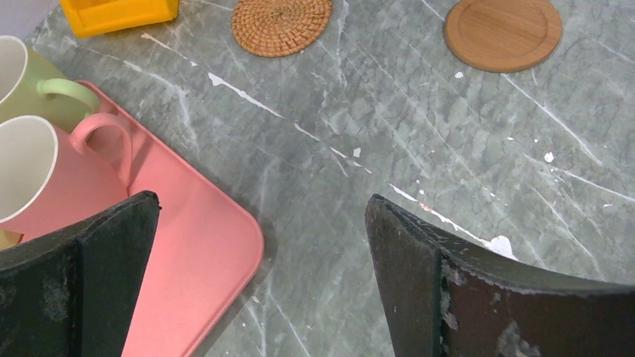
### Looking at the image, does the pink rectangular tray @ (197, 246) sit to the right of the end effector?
no

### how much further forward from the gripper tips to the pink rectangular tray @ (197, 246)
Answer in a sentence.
Depth-wise, along the approach, the pink rectangular tray @ (197, 246) lies in front of the fingers by 54 millimetres.

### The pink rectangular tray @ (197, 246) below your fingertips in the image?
Yes.

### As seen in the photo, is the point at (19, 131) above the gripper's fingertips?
Yes.

